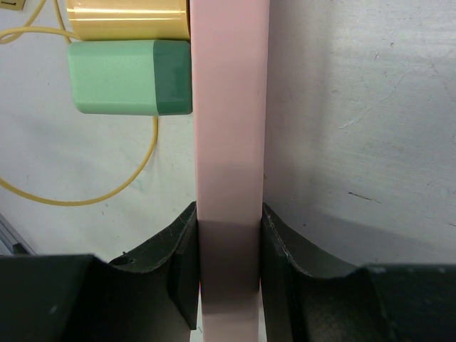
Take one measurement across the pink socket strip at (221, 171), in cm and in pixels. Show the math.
True size ≈ 2.6 cm
Edges: (196, 171), (263, 171)
Apparent size = 263 − 196 = 67 px
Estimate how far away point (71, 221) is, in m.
0.330
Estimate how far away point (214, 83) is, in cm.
9.8
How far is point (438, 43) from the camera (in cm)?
9.0
